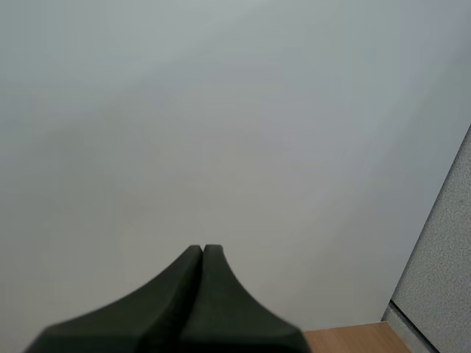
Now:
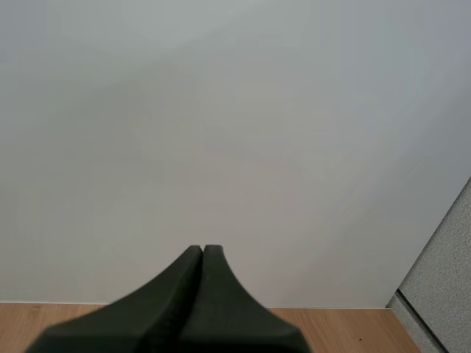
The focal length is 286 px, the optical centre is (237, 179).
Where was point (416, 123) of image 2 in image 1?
[385, 134]
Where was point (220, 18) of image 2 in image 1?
[178, 47]
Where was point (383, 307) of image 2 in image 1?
[379, 321]
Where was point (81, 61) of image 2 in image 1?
[38, 100]
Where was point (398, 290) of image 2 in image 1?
[391, 301]
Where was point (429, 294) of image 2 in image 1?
[422, 303]
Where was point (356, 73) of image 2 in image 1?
[320, 90]
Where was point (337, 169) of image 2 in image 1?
[313, 186]
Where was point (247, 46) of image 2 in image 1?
[209, 73]
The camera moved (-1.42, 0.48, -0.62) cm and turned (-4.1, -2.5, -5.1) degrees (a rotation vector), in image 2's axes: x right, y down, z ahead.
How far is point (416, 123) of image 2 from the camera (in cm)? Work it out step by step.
In image 1: (385, 134)
Lens distortion: small
Without the rotation = (385, 134) rotated by (4.1, 2.5, 5.1) degrees = (408, 126)
Disparity in x = 408 - 416 = -8 px, too small to triangulate
Depth ~ 32.9 cm
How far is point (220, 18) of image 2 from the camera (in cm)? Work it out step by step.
In image 1: (178, 47)
Lens distortion: small
Without the rotation = (178, 47) rotated by (4.1, 2.5, 5.1) degrees = (202, 18)
Disparity in x = 202 - 220 = -18 px
Pixels from centre = 202 - 237 = -35 px
Depth = (focal length * move right - pixels from centre * move ahead) / disparity = (286 * (-1.42) - (-35) * (-0.62)) / (-18) = (-406.12 - 21.7) / (-18) = -427.82 / (-18) = 23.8 cm
